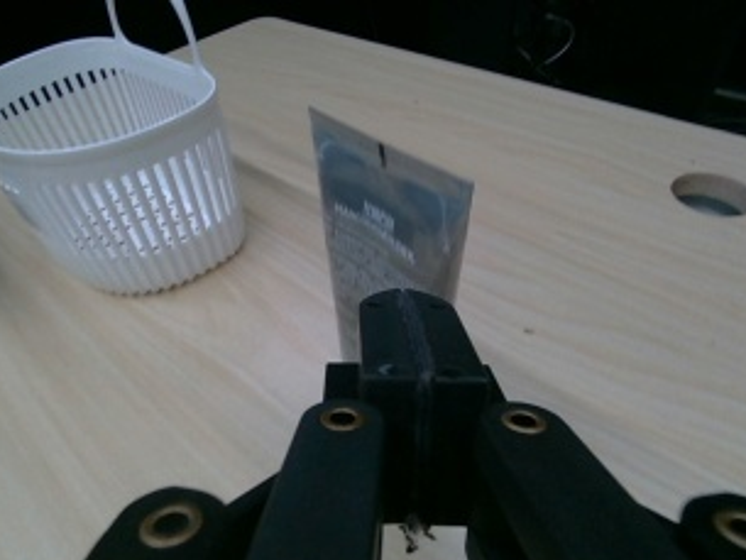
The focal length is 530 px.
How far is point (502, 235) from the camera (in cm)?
32.9
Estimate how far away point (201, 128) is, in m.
0.269
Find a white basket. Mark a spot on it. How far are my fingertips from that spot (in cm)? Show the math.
Where the fingertips would meet: at (390, 324), depth ≈ 11.2 cm
White basket: at (91, 123), depth ≈ 37.7 cm
Ahead = object depth − fingertip depth = 37.7 − 11.2 = 26.5 cm
Right of the fingertips ≈ -19.2 cm
Down from the fingertips ≈ -12.7 cm
Distance = √(ahead² + right² + down²) = √(26.5² + (-19.2)² + (-12.7)²) = 35.1 cm
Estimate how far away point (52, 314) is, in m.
0.315
